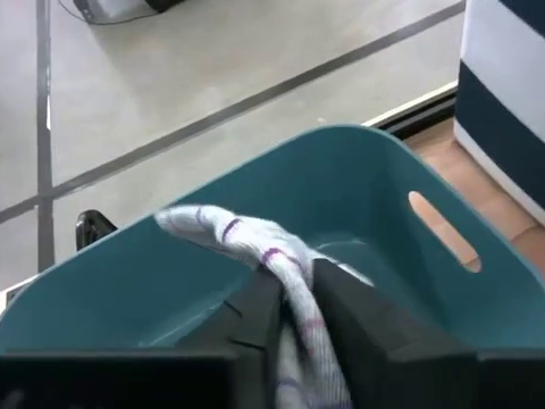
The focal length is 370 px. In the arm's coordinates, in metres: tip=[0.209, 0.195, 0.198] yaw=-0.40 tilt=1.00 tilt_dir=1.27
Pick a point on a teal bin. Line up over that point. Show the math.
Teal bin: at (385, 193)
Spot straight below the gripper: (297, 272)
Gap right in the image ≈ 0.060 m
Gap up in the image ≈ 0.117 m
Image right, in the arm's axes = (cos(yaw), sin(yaw)) = (cos(-0.40), sin(-0.40)) = (0.921, -0.389)
Image up, in the arm's axes = (-sin(yaw), cos(yaw)) = (0.389, 0.921)
Move = gap right · image right + gap up · image up = 0.060 · (0.921, -0.389) + 0.117 · (0.389, 0.921) = (0.101, 0.084) m
New position = tip + move = (0.209, 0.195) + (0.101, 0.084) = (0.310, 0.279) m
Distance to move = √(0.101² + 0.084²) = 0.131 m
Lined up already (within 0.02 m)? 0.131 ≥ 0.02, so no
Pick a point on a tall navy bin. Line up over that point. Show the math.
Tall navy bin: at (544, 103)
Spot straight below the gripper: (297, 272)
Gap right in the image ≈ 0.159 m
Gap up in the image ≈ 0.140 m
Image right, in the arm's axes = (cos(yaw), sin(yaw)) = (cos(-0.40), sin(-0.40)) = (0.921, -0.389)
Image up, in the arm's axes = (-sin(yaw), cos(yaw)) = (0.389, 0.921)
Move = gap right · image right + gap up · image up = 0.159 · (0.921, -0.389) + 0.140 · (0.389, 0.921) = (0.201, 0.067) m
New position = tip + move = (0.209, 0.195) + (0.201, 0.067) = (0.410, 0.262) m
Distance to move = √(0.201² + 0.067²) = 0.212 m
Lined up already (within 0.02 m)? 0.212 ≥ 0.02, so no
